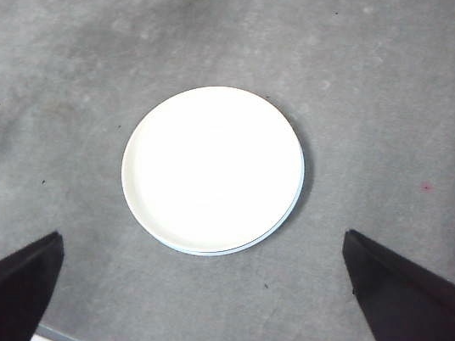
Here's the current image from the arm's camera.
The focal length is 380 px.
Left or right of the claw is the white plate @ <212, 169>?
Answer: right
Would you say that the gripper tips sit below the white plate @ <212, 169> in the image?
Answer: yes
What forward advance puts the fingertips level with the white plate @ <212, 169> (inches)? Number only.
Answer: 12.3
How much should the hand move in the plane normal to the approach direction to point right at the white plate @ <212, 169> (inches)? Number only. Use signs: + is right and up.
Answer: 0.4, -4.4
